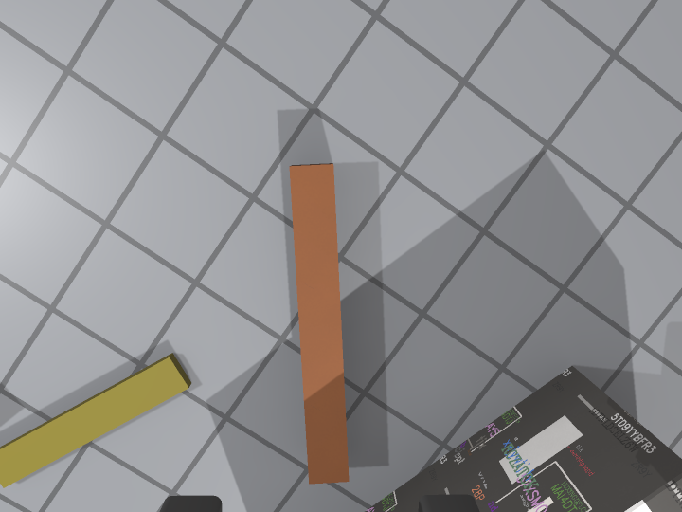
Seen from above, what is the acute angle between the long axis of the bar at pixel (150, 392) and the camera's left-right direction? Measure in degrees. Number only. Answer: 29
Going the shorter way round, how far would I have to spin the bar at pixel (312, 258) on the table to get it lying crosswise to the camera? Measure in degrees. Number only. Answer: 87
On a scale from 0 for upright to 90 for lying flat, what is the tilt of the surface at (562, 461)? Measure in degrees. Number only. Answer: 0
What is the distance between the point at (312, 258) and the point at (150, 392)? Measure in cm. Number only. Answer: 9
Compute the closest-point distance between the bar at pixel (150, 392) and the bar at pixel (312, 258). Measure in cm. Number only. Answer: 5
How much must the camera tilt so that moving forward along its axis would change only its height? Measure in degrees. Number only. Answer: 10
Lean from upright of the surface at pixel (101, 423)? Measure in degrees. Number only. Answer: 90
